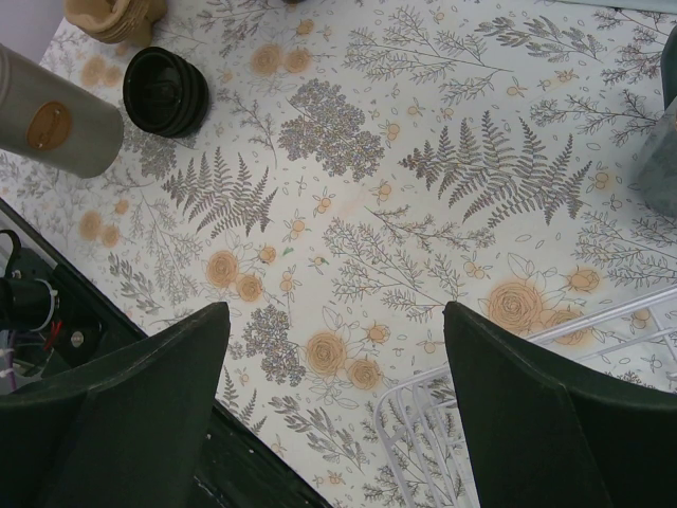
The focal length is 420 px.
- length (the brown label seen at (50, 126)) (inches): 2.2
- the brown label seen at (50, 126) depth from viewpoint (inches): 17.6
